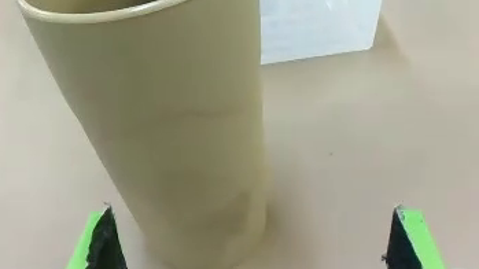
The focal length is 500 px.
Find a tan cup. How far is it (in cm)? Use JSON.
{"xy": [142, 8], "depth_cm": 13.5}
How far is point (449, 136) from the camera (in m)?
0.295
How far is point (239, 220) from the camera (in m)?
0.220
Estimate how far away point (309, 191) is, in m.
0.277
